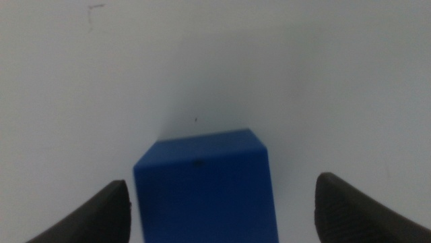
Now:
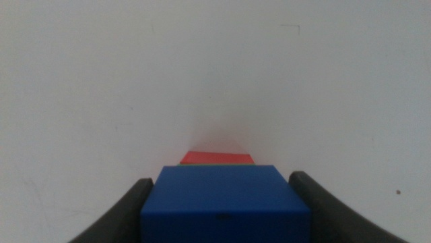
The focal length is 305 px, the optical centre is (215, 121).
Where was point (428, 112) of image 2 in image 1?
out of view
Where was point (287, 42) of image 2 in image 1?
out of view
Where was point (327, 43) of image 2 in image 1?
out of view
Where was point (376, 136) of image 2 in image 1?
out of view
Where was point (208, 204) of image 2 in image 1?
on the gripper
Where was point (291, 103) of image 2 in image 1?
out of view
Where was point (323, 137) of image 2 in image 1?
out of view
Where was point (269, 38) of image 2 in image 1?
out of view
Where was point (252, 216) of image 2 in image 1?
moved
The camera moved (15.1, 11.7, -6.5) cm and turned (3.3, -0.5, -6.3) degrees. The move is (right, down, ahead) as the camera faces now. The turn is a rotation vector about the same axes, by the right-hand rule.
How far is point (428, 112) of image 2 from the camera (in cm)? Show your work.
Match in image 1: out of view, so can't triangulate
Depth by eye ≈ 25.2 cm
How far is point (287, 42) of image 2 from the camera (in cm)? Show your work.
Match in image 1: out of view, so can't triangulate
Depth by eye ≈ 25.0 cm
